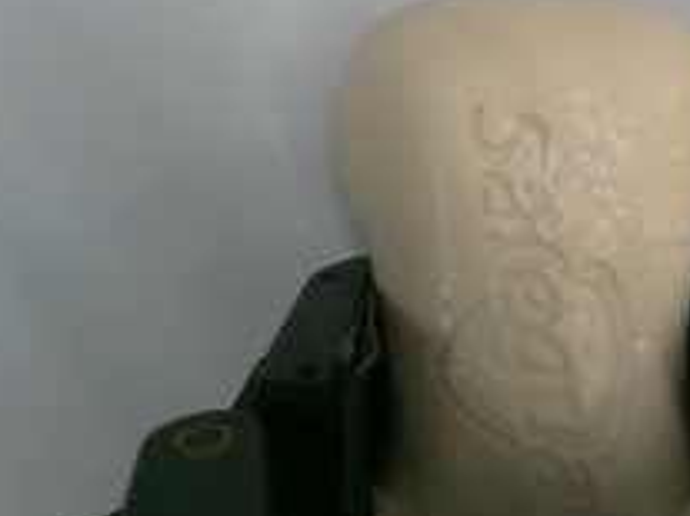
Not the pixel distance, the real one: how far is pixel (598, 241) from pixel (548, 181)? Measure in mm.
8 mm

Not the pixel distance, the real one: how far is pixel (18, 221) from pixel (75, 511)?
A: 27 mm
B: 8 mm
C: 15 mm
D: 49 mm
D

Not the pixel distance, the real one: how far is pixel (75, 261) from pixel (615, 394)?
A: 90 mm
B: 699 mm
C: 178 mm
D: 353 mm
A

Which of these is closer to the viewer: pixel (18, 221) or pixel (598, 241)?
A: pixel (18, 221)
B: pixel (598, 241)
B

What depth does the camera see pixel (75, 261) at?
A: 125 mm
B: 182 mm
A

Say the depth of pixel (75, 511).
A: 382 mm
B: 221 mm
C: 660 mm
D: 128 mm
D

